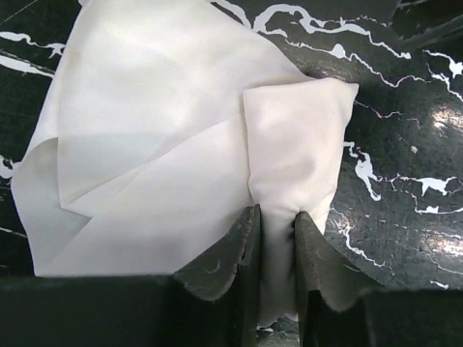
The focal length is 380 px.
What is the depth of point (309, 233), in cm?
11.9
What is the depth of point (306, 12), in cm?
17.3
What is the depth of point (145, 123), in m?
0.137
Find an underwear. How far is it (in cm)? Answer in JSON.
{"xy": [158, 120], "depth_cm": 14.0}
